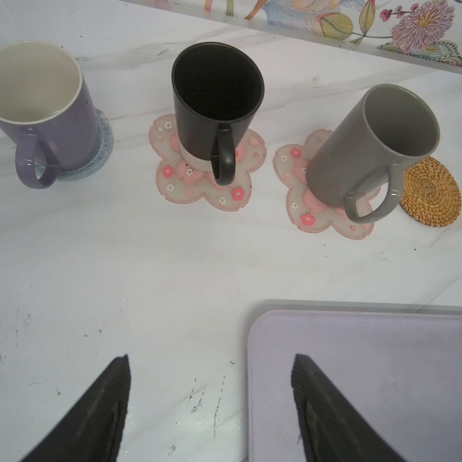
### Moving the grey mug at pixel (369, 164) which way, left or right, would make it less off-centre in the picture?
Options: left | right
left

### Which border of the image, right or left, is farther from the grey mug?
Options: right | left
left

